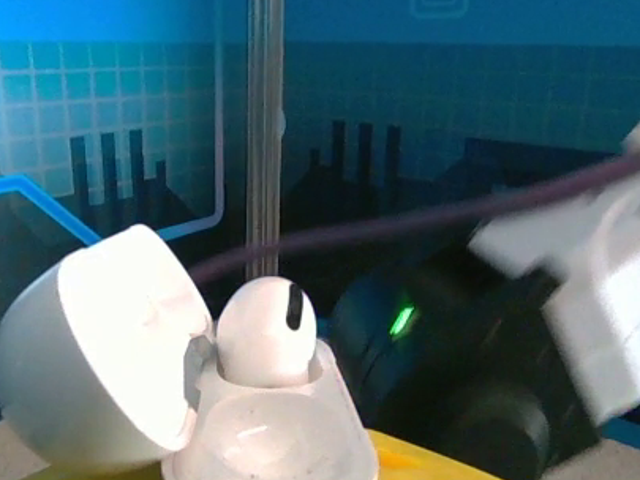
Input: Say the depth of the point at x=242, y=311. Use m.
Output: Estimated at 0.087 metres.
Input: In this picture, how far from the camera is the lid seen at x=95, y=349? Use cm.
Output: The depth is 5.6 centimetres.
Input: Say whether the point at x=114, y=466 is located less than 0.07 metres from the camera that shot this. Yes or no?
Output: Yes.
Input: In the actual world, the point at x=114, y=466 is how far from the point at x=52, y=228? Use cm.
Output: It's about 69.5 centimetres.
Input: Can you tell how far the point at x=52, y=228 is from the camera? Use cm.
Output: The point at x=52, y=228 sits about 68.8 centimetres away.
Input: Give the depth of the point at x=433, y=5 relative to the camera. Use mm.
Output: 755 millimetres, roughly.
